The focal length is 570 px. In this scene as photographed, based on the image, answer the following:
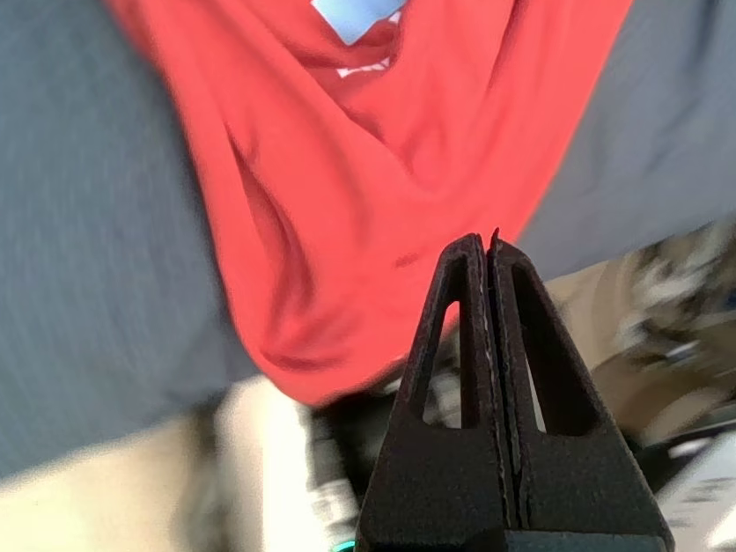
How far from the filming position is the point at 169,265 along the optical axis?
232mm

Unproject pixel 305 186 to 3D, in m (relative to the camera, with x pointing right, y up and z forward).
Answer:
(-0.024, 0.035, 0.227)

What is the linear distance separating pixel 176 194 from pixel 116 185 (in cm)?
2.0

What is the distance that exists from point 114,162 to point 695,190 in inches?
14.26

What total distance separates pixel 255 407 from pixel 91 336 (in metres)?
0.441

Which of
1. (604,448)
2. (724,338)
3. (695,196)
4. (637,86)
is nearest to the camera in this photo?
(604,448)

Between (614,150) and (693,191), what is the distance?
0.121 meters

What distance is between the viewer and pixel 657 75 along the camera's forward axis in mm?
295

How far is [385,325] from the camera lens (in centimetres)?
28.3

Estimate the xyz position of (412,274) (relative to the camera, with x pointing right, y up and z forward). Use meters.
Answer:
(0.021, 0.001, 0.269)

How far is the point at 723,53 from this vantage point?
32.6 centimetres

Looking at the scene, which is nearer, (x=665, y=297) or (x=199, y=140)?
(x=199, y=140)

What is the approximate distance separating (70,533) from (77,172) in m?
0.796

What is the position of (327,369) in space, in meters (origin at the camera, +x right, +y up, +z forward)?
(-0.019, -0.046, 0.287)

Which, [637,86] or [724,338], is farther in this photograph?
[724,338]

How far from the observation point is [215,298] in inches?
9.82

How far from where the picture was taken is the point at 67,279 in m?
0.216

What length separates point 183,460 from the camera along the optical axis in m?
0.894

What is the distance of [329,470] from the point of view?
2.399 ft

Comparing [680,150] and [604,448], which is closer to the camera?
[604,448]

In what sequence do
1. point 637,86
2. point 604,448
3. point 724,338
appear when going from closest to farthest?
point 604,448, point 637,86, point 724,338

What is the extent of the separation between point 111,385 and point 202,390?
0.043 meters

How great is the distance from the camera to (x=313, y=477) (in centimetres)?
70.5
